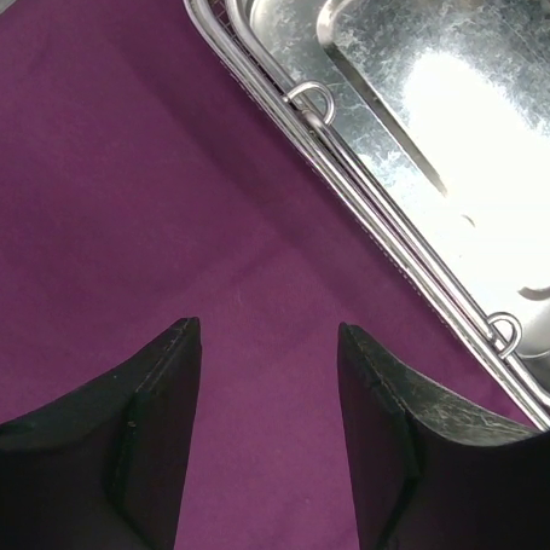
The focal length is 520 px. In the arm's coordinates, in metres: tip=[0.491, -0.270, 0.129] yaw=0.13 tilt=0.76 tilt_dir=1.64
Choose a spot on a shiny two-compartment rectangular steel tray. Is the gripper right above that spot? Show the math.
Shiny two-compartment rectangular steel tray: pixel (537, 116)
Where the gripper would land: (256, 281)
Gap right in the image ≈ 0.130 m
Gap up in the image ≈ 0.078 m
Image right, in the arm's axes = (cos(yaw), sin(yaw)) = (cos(0.13), sin(0.13)) = (0.992, 0.130)
Image up, in the arm's axes = (-sin(yaw), cos(yaw)) = (-0.130, 0.992)
Move = gap right · image right + gap up · image up = 0.130 · (0.992, 0.130) + 0.078 · (-0.130, 0.992) = (0.119, 0.094) m
New position = tip + move = (0.491, -0.270) + (0.119, 0.094) = (0.610, -0.176) m
Length of the move = √(0.119² + 0.094²) = 0.152 m
Lined up (within 0.02 m)? 0.152 ≥ 0.02, so no
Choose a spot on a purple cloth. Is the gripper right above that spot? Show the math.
Purple cloth: pixel (74, 198)
Where the gripper would land: (256, 281)
Gap right in the image ≈ -0.083 m
Gap up in the image ≈ 0.039 m
Image right, in the arm's axes = (cos(yaw), sin(yaw)) = (cos(0.13), sin(0.13)) = (0.992, 0.130)
Image up, in the arm's axes = (-sin(yaw), cos(yaw)) = (-0.130, 0.992)
Move = gap right · image right + gap up · image up = -0.083 · (0.992, 0.130) + 0.039 · (-0.130, 0.992) = (-0.087, 0.028) m
New position = tip + move = (0.491, -0.270) + (-0.087, 0.028) = (0.404, -0.242) m
Length of the move = √((-0.087)² + 0.028²) = 0.091 m
Lined up (within 0.02 m)? 0.091 ≥ 0.02, so no
